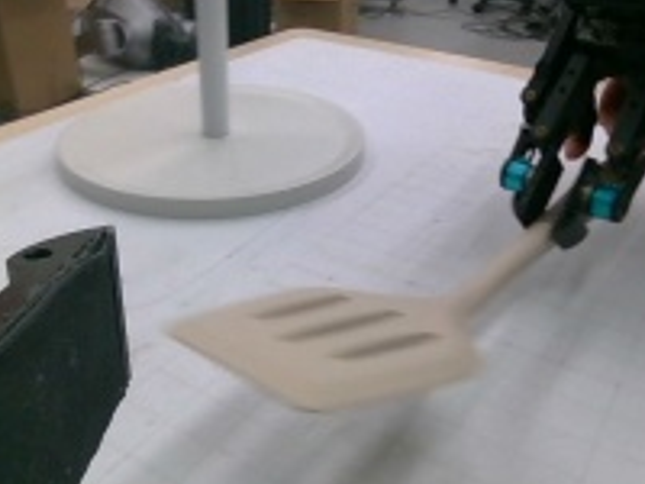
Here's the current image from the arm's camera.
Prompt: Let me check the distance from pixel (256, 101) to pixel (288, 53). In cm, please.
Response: 18.3cm.

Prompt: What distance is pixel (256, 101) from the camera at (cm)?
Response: 54.5cm.

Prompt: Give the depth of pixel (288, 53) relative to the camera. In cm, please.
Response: 70.7cm.

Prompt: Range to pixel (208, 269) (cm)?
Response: 36.4cm.

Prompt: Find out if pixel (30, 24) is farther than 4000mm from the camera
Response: No.

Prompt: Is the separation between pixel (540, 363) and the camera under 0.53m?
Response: Yes.

